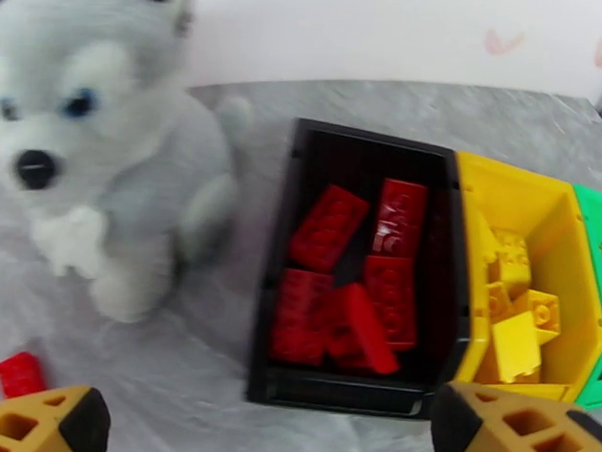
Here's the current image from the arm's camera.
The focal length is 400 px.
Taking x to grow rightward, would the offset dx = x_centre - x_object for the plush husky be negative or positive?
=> positive
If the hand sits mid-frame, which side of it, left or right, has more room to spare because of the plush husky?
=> right
